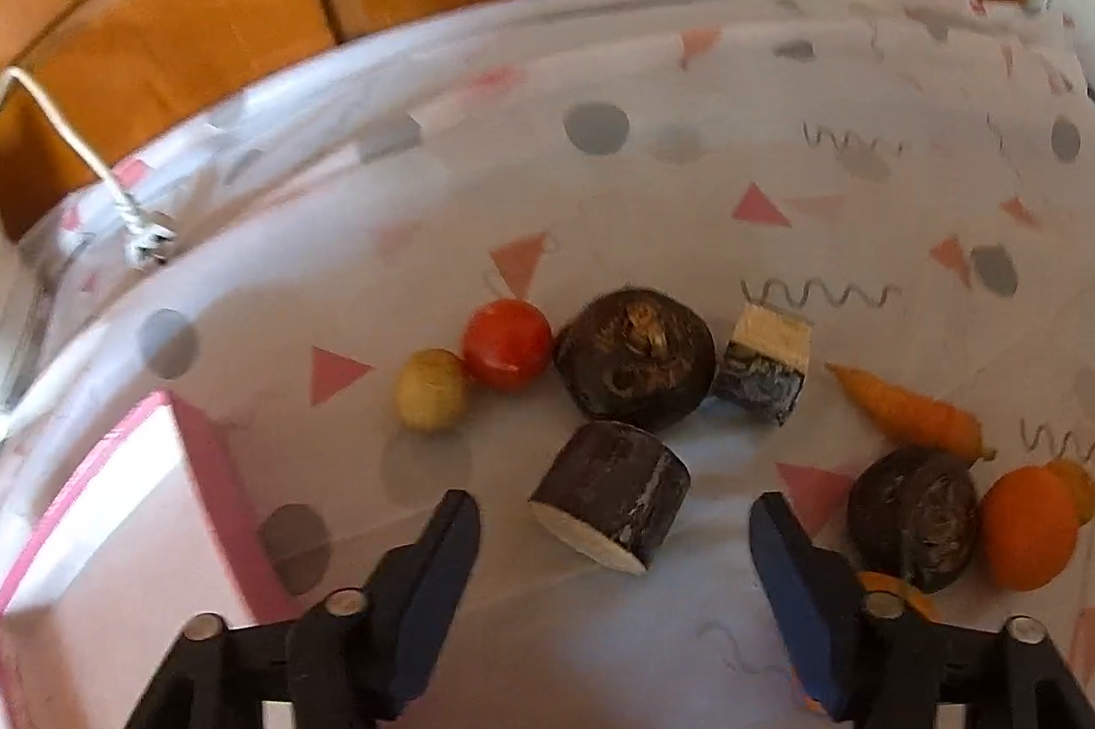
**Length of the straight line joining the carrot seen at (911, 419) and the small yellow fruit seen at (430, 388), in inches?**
Around 6 inches.

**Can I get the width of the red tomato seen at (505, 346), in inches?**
Around 1 inch.

